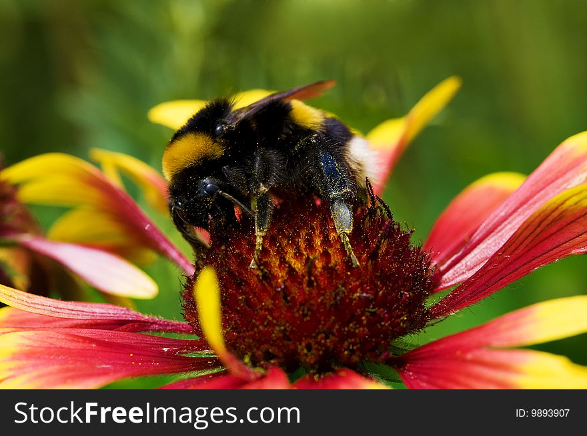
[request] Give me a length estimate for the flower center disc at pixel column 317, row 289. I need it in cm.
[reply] approximately 2.2 cm
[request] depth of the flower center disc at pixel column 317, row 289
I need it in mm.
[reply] approximately 105 mm
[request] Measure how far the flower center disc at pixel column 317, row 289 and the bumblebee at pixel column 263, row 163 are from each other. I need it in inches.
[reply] approximately 0.5 in
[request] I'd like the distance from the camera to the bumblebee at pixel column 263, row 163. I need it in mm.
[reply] approximately 111 mm
